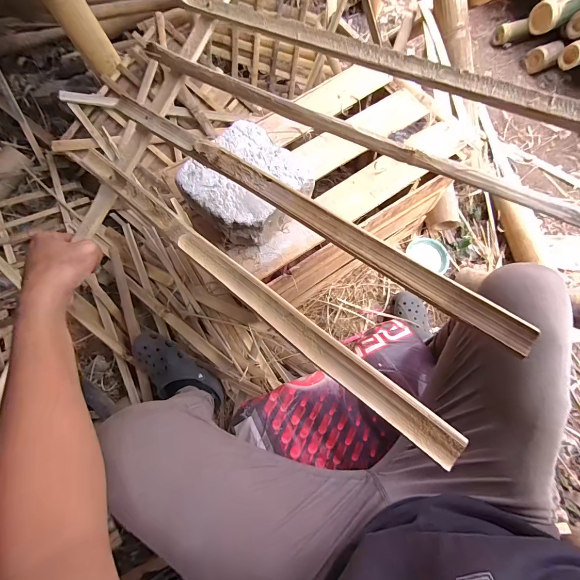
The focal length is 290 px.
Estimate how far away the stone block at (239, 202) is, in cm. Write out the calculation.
Edge pixels: (184, 161), (270, 239)
Real size: about 22.9 cm
Size in the image = sqrt((270 - 184)^2 + (239 - 161)^2) = 116 px
Depth = focal length * real size / size in the image = 290 * 22.9 / 116 = 57.2 cm
